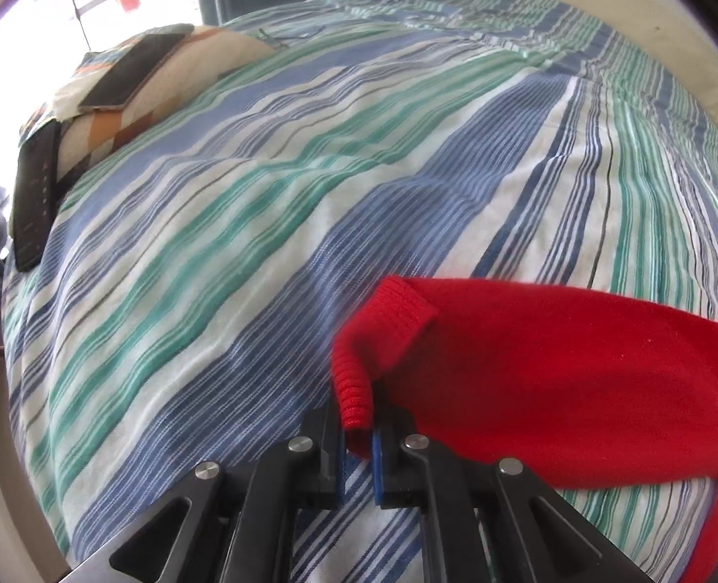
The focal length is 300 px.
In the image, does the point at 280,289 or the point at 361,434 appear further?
the point at 280,289

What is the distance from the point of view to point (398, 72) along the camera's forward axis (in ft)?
0.74

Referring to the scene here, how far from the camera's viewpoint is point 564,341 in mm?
96

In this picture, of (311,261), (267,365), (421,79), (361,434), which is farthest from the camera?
(421,79)

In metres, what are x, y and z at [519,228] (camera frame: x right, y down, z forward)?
(0.080, -0.032, 0.134)

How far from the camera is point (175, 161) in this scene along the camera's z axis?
0.16 metres

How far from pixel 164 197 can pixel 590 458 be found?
0.24m

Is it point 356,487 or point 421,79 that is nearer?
point 356,487

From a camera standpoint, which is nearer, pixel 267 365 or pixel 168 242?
pixel 267 365

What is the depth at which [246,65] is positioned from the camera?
0.807 feet

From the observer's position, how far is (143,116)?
0.20 metres

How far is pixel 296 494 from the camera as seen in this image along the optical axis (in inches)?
2.32

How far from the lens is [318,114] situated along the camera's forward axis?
0.18m

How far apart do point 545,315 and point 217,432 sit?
127mm

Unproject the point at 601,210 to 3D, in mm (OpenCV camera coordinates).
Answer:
(157, -55, 144)

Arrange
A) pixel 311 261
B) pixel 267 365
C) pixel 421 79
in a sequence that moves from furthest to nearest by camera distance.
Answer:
pixel 421 79 > pixel 311 261 > pixel 267 365

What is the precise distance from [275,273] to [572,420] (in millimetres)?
132

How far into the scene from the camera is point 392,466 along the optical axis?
66 mm

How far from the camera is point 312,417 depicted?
0.274ft

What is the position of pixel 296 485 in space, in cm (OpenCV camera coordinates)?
(-1.5, 4.6, 6.0)

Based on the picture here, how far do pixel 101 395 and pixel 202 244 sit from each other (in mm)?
85

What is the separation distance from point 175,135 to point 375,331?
225mm

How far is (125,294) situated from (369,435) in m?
0.13
